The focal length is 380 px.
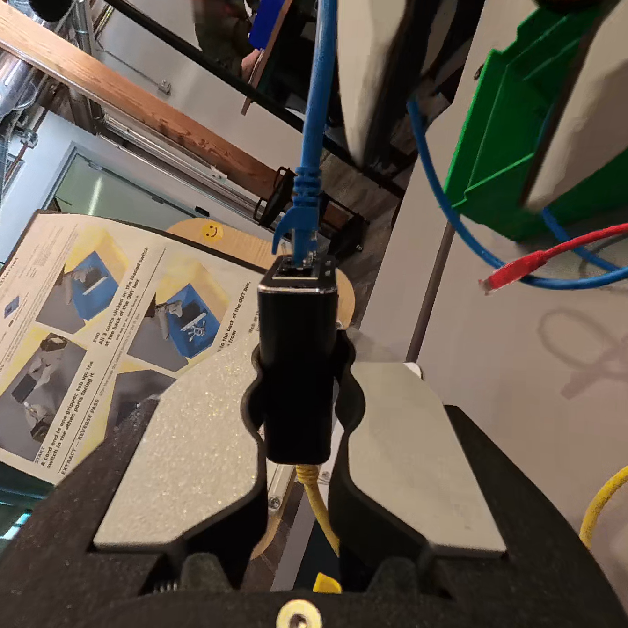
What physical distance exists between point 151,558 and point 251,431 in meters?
0.03

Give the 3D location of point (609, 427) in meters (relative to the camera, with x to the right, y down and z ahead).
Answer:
(0.210, 0.083, 0.268)

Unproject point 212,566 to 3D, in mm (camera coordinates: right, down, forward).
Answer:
(-16, 39, 54)

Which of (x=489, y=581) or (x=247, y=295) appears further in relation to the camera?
(x=247, y=295)

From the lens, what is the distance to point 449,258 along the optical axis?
537mm

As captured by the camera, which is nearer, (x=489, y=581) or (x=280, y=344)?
(x=489, y=581)

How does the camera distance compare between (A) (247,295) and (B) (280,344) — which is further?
(A) (247,295)

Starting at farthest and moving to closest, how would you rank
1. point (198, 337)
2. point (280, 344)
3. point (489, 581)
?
point (198, 337) → point (280, 344) → point (489, 581)

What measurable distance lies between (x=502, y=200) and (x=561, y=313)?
4.75 inches

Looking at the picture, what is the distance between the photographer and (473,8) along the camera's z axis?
3.739 ft

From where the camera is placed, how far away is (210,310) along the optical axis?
41.7cm

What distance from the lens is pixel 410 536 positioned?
60 mm

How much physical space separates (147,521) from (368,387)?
0.06 m

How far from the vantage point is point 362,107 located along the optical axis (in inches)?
3.30

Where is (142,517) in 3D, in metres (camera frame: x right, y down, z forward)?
(-0.030, 0.036, 0.061)

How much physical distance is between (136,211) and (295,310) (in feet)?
15.35

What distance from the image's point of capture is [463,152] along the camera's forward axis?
1.443 ft

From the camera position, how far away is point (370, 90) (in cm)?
8.2

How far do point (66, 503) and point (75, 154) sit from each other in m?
4.70

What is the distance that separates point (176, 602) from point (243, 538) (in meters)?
0.02

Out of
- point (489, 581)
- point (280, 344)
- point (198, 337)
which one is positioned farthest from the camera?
point (198, 337)

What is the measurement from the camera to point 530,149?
1.561 ft

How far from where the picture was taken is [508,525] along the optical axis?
0.207ft
